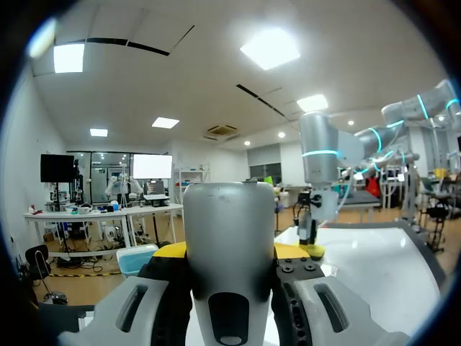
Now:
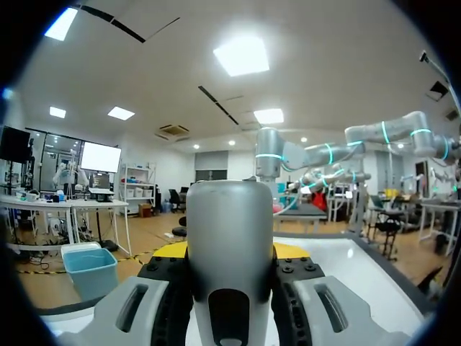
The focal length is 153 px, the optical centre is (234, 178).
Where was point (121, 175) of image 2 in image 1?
[175, 180]
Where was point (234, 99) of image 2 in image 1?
[274, 91]
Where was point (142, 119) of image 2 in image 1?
[187, 124]
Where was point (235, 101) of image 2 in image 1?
[275, 93]
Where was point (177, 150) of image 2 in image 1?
[228, 149]
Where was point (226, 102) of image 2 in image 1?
[267, 96]
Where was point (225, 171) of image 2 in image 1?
[278, 164]
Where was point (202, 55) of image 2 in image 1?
[230, 54]
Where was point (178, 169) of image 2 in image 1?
[232, 167]
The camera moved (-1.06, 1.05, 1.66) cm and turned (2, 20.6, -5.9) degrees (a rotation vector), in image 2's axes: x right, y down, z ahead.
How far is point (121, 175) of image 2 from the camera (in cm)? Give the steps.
In image 1: (175, 180)
Lens distortion: too large to triangulate
Depth by eye: about 370.3 cm
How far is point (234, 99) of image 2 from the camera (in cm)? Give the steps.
In image 1: (274, 91)
Lens distortion: too large to triangulate
Depth by eye: about 260.4 cm
